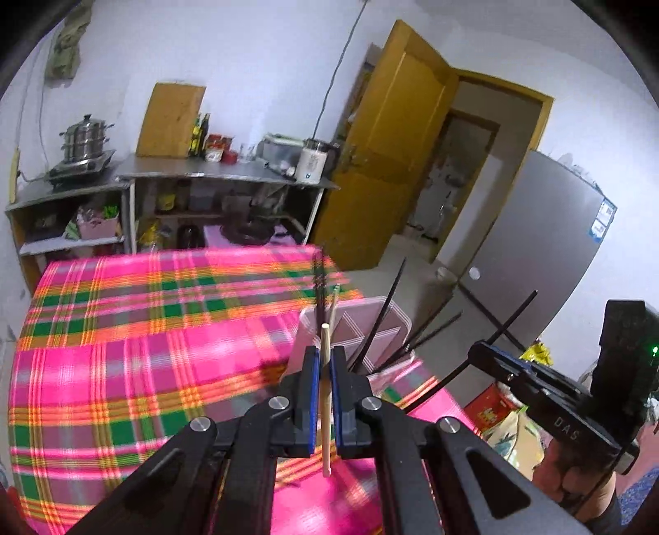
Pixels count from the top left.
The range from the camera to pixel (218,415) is 28.0 centimeters.
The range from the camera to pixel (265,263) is 60.0 centimeters.
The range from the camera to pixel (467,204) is 258.3 centimeters.
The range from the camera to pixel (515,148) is 188.5 centimeters.
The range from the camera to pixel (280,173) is 128.7 centimeters.
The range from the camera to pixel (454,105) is 234.6 centimeters.
